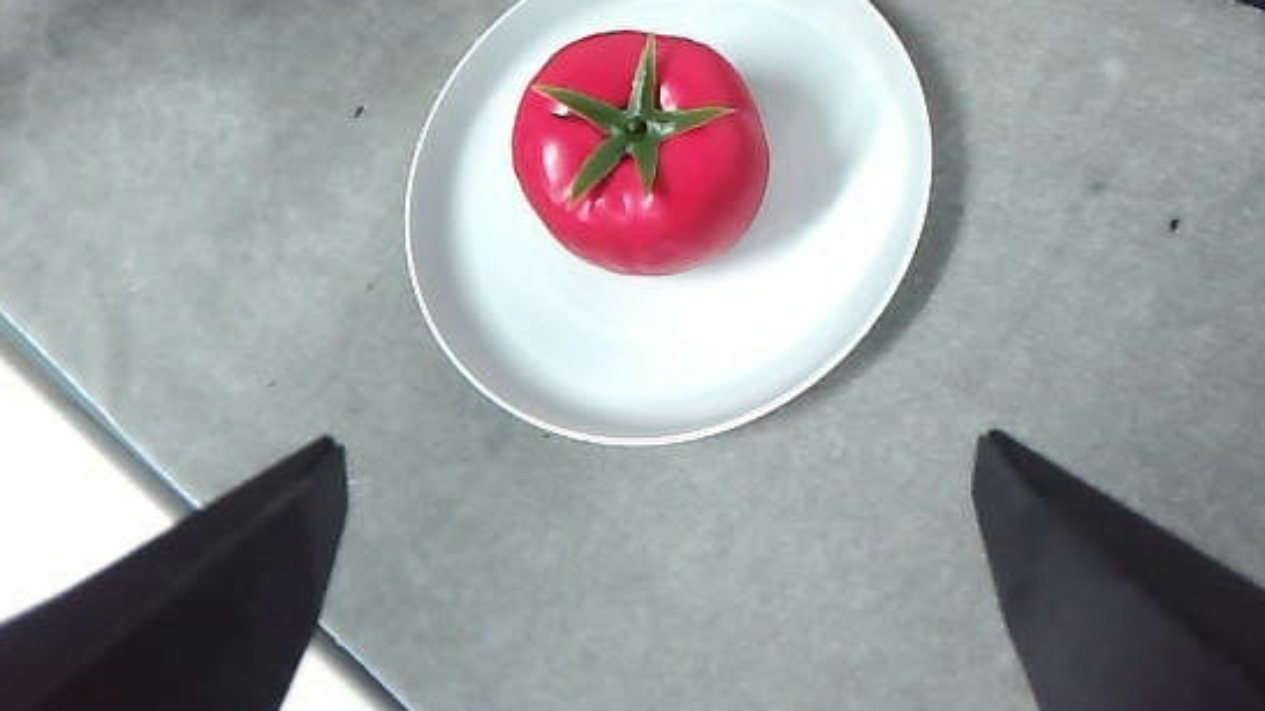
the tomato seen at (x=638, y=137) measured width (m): 0.080
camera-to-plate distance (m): 0.352
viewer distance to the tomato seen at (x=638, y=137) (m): 0.309
